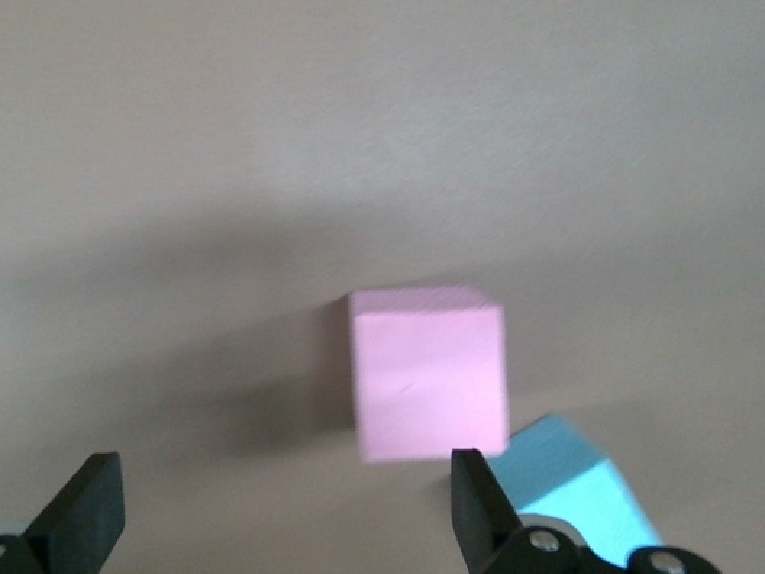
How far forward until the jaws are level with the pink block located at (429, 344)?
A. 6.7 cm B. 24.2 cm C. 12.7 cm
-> A
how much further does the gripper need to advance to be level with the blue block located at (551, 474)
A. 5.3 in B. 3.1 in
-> B
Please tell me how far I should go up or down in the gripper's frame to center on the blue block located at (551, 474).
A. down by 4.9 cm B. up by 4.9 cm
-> A
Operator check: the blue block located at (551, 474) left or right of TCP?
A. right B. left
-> A
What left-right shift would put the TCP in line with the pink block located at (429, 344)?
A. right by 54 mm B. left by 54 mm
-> A
